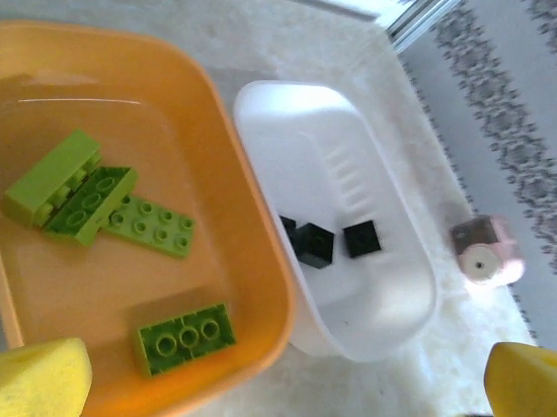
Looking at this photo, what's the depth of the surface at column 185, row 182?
0.331m.
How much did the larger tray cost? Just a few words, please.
Can't tell from the photo.
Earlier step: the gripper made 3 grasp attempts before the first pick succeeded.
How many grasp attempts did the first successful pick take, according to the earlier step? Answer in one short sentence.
It took 3 grasp attempts.
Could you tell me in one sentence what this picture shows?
Two plastic trays sit side by side on a pale surface, an orange one holding green toy bricks and a white one holding small black blocks, with yellow gripper tips at the lower corners.
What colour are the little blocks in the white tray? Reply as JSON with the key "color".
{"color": "black"}
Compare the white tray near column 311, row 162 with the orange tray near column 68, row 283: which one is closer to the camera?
The orange tray, by the look of it.
